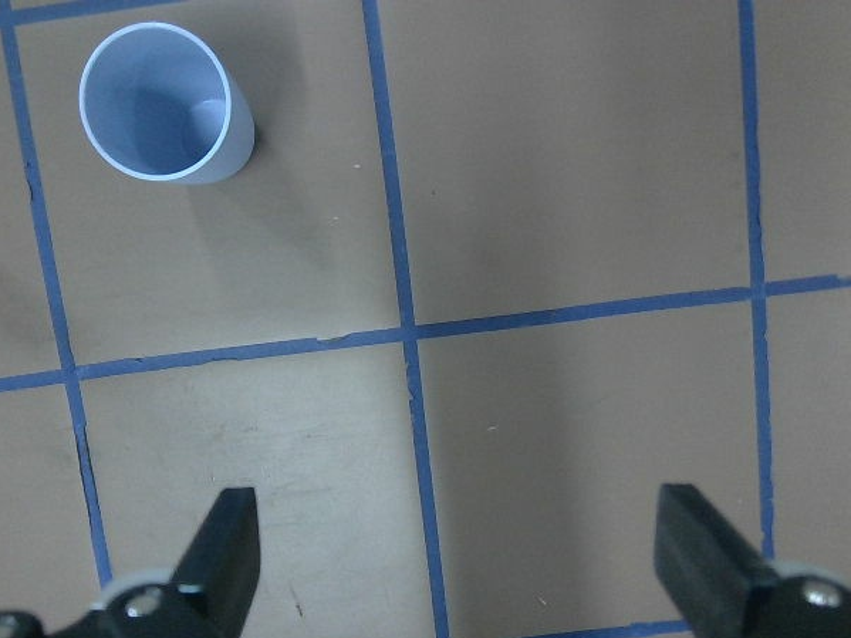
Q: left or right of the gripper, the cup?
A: Should be left.
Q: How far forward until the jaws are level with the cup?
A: I'd say 29.0 centimeters.
